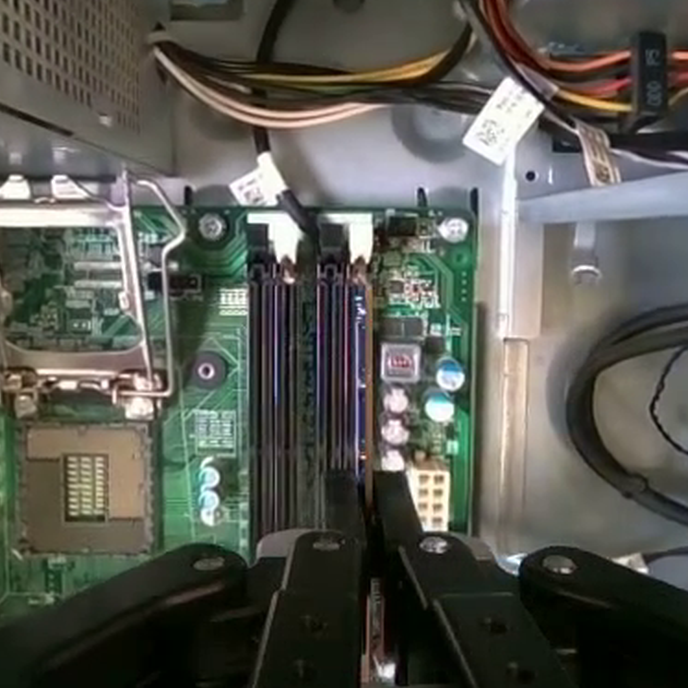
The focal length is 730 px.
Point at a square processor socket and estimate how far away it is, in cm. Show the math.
Pixel: (85, 471)
Opposite edges: (23, 489), (152, 489)
Size in the image = 152 - 23 = 129 px
Real size ≈ 4.0 cm
Distance = focal length * real size / size in the image = 730 * 4.0 / 129 = 22.6 cm
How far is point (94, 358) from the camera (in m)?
0.215
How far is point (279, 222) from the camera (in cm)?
20.5
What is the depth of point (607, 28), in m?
0.190
